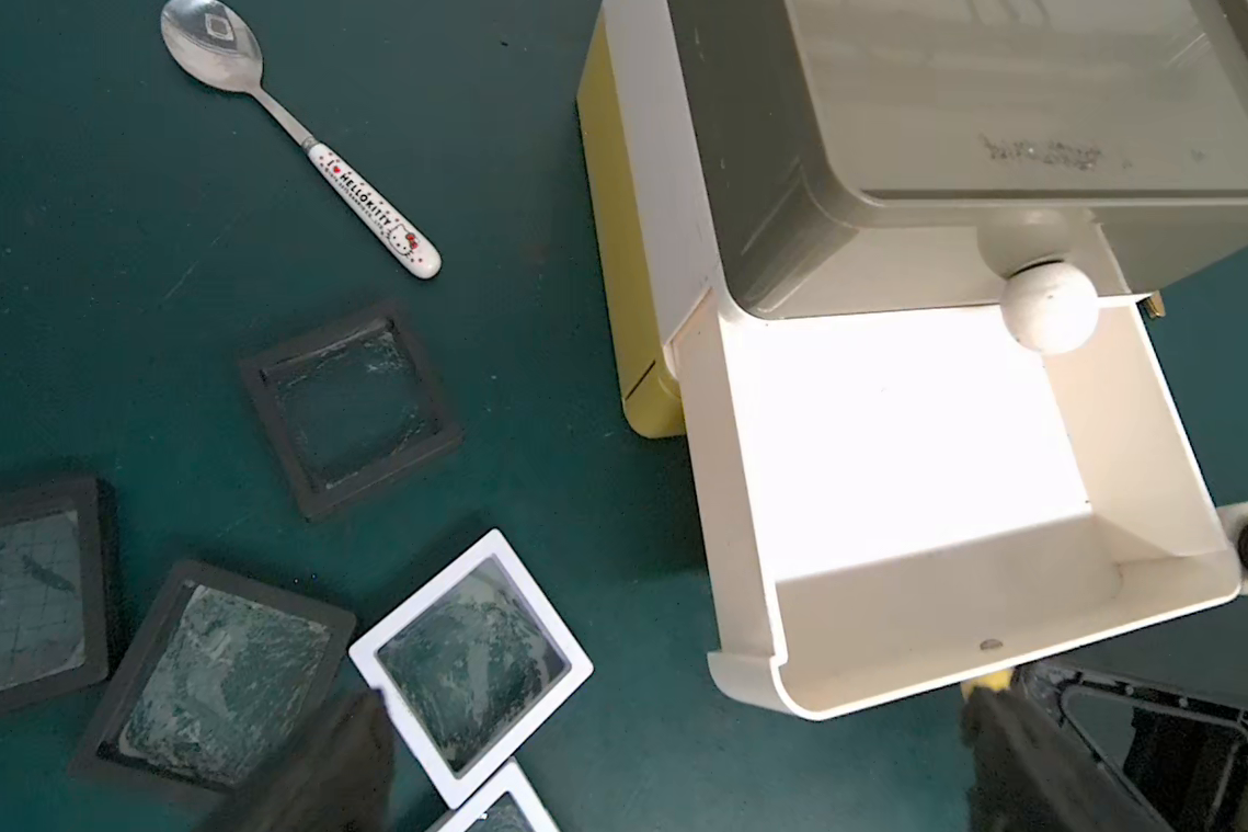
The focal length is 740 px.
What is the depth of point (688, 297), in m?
0.273
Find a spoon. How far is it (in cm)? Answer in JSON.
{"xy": [212, 45], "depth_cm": 34.9}
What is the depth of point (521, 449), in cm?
34.1
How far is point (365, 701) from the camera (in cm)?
9.2
